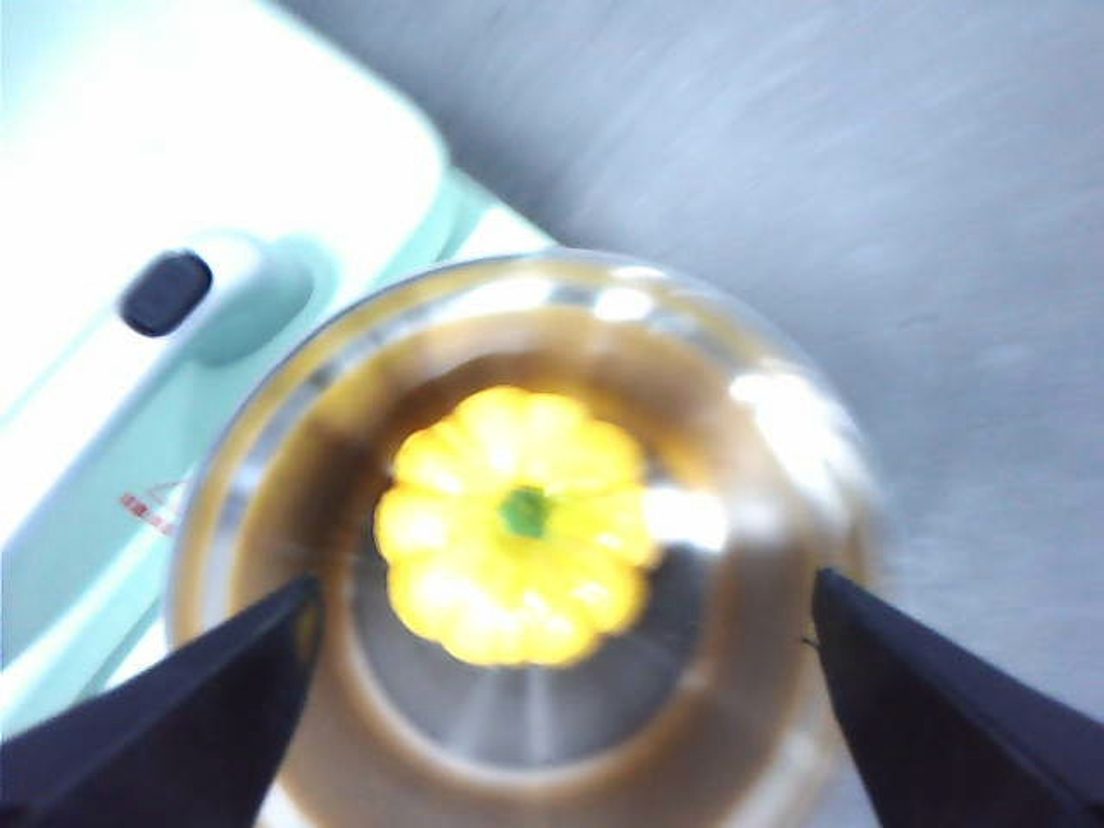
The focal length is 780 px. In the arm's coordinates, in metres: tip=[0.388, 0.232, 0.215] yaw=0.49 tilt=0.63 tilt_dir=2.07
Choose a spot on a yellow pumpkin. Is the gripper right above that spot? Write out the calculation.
Yellow pumpkin: at (514, 523)
Where the gripper would land: (567, 604)
Error right in the picture: about -0.014 m
Error up in the picture: about 0.020 m
Picture right, in the arm's axes = (cos(yaw), sin(yaw)) = (cos(0.49), sin(0.49)) = (0.882, 0.471)
Picture up, in the arm's axes = (-sin(yaw), cos(yaw)) = (-0.471, 0.882)
Move = error right * picture right + error up * picture up = -0.014 * (0.882, 0.471) + 0.020 * (-0.471, 0.882) = (-0.022, 0.011) m
Target = tip + move = (0.388, 0.232) + (-0.022, 0.011) = (0.366, 0.243) m
Length of the move = sqrt((-0.022)^2 + 0.011^2) = 0.025 m
Lined up (within 0.02 m)? 0.025 >= 0.02, so no
